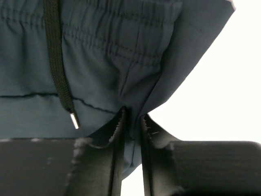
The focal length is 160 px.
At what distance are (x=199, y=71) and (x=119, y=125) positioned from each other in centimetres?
9.3

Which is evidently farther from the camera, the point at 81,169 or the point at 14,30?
the point at 14,30

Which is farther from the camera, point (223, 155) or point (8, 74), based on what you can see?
point (8, 74)

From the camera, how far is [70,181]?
0.036m

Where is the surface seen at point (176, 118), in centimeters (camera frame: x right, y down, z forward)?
(4.9, 2.3, 17.6)

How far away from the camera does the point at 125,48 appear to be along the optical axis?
121 millimetres

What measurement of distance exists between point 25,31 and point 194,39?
5.14 inches

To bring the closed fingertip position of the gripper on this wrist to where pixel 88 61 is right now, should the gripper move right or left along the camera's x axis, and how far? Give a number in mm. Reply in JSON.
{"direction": "left", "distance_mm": 33}

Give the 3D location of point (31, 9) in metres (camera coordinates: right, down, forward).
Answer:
(-0.075, -0.065, 0.123)

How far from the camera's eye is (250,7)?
0.124m

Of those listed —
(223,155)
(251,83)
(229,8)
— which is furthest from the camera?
(251,83)

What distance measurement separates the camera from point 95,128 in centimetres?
15.9

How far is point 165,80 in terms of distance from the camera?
0.413 ft

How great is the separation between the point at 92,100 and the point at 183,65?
0.270 ft

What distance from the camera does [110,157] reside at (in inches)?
2.64

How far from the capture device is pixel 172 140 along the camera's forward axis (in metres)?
0.080

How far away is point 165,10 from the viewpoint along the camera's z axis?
0.107m

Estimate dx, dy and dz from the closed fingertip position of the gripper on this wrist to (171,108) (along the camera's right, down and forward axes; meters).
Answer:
(0.043, -0.005, 0.022)

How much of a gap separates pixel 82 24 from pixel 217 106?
0.474 ft

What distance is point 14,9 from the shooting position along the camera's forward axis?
0.124 m

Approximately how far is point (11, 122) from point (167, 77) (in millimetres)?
164

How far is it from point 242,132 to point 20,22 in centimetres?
23.1

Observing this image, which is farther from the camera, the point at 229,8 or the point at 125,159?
the point at 125,159

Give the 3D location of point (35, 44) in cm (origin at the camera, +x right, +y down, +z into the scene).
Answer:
(-7.8, -4.3, 13.3)

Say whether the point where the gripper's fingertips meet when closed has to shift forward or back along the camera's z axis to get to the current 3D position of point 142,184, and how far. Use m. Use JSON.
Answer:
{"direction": "forward", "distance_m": 0.084}

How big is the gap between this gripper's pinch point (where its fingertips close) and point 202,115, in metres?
0.078

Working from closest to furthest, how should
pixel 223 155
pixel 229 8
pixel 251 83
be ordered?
pixel 223 155, pixel 229 8, pixel 251 83
